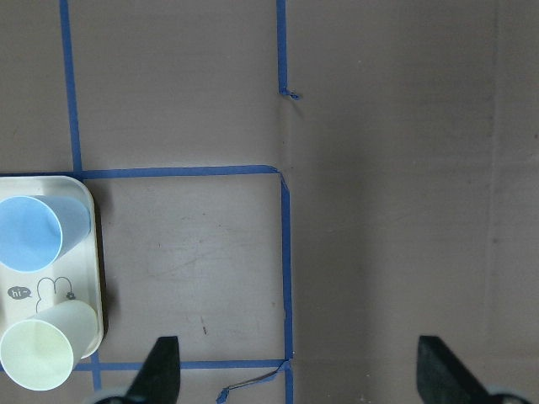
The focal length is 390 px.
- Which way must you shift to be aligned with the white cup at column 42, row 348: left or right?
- Easy: left.
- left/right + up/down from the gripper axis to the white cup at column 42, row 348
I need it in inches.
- It's 11.0 in left and 5.6 in down.
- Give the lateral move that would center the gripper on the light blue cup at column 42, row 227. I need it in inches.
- It's 11.1 in left.
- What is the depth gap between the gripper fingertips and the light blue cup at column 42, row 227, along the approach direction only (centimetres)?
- Roughly 29.2 cm.
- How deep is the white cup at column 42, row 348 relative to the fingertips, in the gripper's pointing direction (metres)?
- Roughly 0.273 m.
